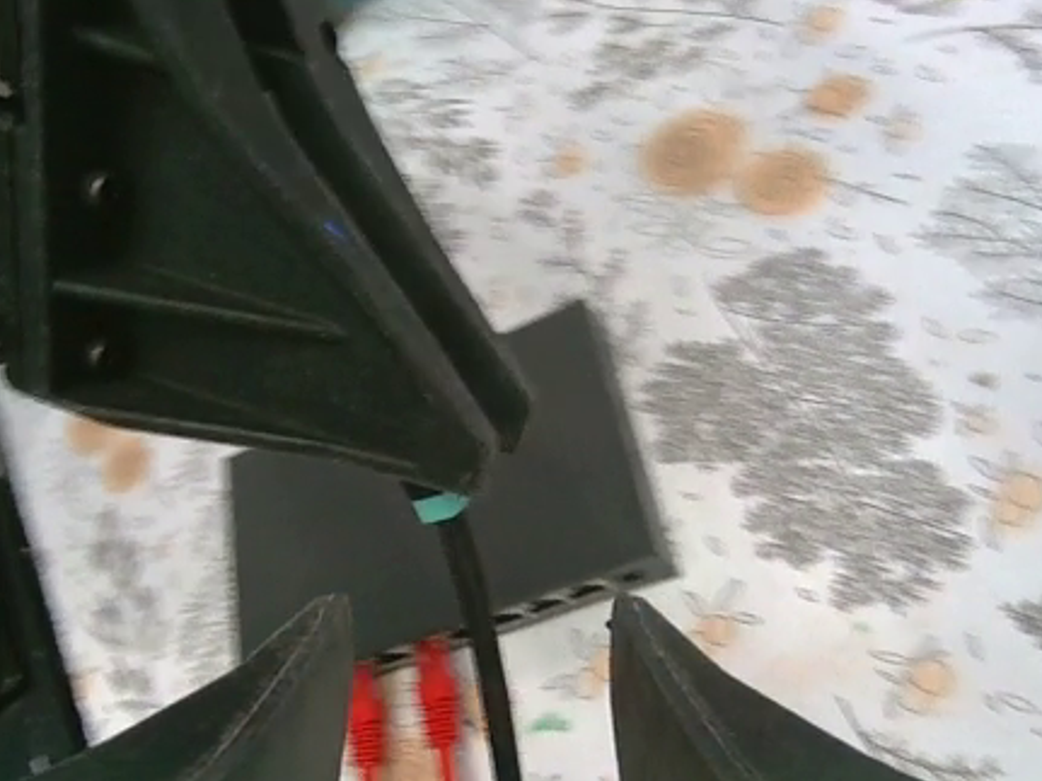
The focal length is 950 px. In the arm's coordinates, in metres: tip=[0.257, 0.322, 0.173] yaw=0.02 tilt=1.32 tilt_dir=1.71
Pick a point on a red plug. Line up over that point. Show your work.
Red plug: pixel (436, 680)
Going straight down, the gripper lands at: (713, 763)
Offset right in the image: about -0.084 m
Offset up in the image: about 0.030 m
Image right, in the arm's axes = (cos(yaw), sin(yaw)) = (cos(0.02), sin(0.02)) = (1.000, 0.020)
Image up, in the arm's axes = (-sin(yaw), cos(yaw)) = (-0.020, 1.000)
Move = offset right * image right + offset up * image up = -0.084 * (1.000, 0.020) + 0.030 * (-0.020, 1.000) = (-0.085, 0.028) m
Goal = tip + move = (0.257, 0.322) + (-0.085, 0.028) = (0.172, 0.350) m
Distance to move = sqrt((-0.085)^2 + 0.028^2) = 0.089 m
Lined up already (within 0.02 m)? 0.089 >= 0.02, so no
